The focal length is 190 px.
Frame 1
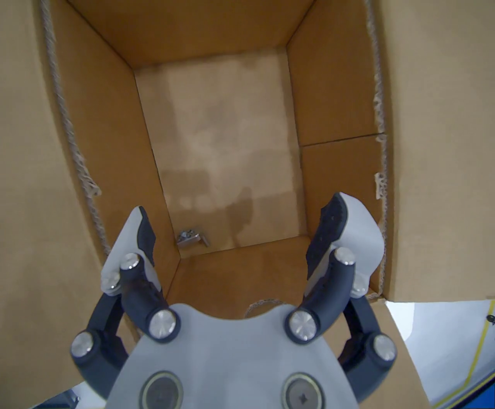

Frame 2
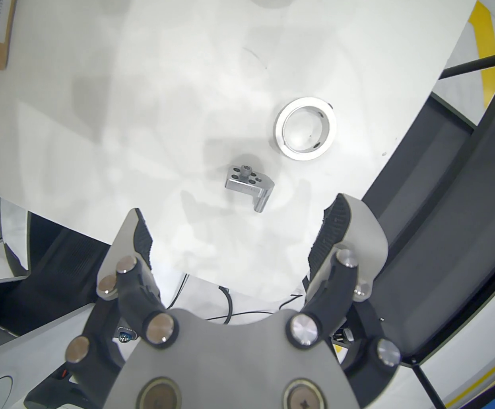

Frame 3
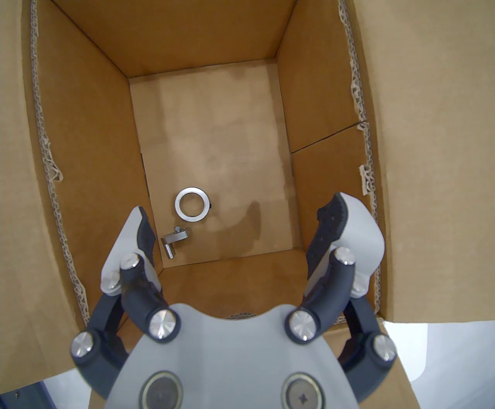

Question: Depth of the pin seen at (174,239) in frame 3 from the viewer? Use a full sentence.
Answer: The pin seen at (174,239) in frame 3 lies at roughly 0.256 metres from the camera.

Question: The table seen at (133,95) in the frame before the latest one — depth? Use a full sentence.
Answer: Looking through the camera, the table seen at (133,95) in the frame before the latest one is about 0.151 metres away.

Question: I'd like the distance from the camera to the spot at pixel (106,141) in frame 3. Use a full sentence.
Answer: In camera coordinates, the spot at pixel (106,141) in frame 3 has a depth of 0.191 metres.

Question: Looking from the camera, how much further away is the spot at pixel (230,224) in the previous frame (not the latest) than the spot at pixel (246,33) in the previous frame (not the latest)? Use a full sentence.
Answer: The spot at pixel (230,224) in the previous frame (not the latest) is more remote from the camera than the spot at pixel (246,33) in the previous frame (not the latest) by 0.064 metres.

